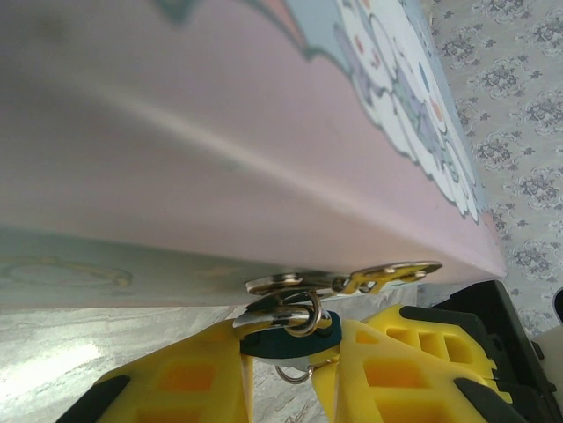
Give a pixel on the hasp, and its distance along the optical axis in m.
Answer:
(352, 279), 0.083 m

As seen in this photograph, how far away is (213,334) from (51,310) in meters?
0.071

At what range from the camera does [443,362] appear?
0.068 metres

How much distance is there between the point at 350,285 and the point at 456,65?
2.068 ft

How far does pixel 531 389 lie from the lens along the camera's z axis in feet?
0.415

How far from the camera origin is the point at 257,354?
78mm

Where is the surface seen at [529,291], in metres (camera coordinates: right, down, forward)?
(0.401, 0.130, 0.562)

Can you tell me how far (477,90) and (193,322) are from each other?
60.1 cm

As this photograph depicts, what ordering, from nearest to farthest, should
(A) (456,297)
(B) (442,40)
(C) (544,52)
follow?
1. (A) (456,297)
2. (C) (544,52)
3. (B) (442,40)

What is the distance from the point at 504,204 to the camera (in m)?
0.569

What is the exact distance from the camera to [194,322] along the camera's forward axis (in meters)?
0.171

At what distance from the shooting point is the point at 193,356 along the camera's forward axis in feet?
0.234

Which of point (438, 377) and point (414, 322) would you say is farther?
point (414, 322)

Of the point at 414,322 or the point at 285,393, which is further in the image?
the point at 285,393

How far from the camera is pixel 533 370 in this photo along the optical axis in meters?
0.134

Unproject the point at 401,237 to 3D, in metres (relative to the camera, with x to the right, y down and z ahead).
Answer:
(0.022, 0.005, 0.066)

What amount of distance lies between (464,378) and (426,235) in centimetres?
2.8

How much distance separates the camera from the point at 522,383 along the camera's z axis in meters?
0.133
